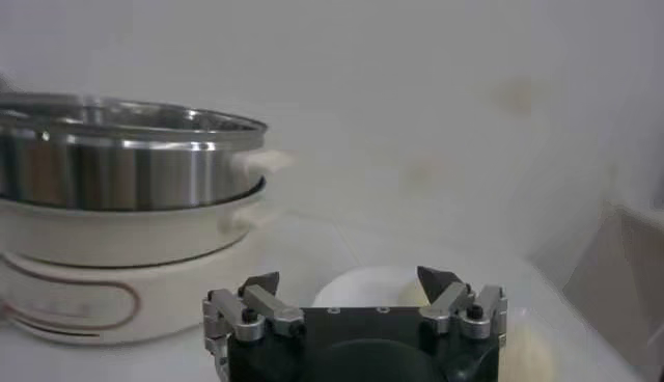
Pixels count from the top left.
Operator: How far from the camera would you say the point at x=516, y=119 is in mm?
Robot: 657 millimetres
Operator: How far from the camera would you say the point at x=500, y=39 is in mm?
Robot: 633 millimetres
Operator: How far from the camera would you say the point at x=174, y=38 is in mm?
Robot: 709 millimetres
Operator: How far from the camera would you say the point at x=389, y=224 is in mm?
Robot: 722 millimetres
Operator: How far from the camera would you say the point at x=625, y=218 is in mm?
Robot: 671 millimetres
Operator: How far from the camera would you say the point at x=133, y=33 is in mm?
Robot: 717 millimetres
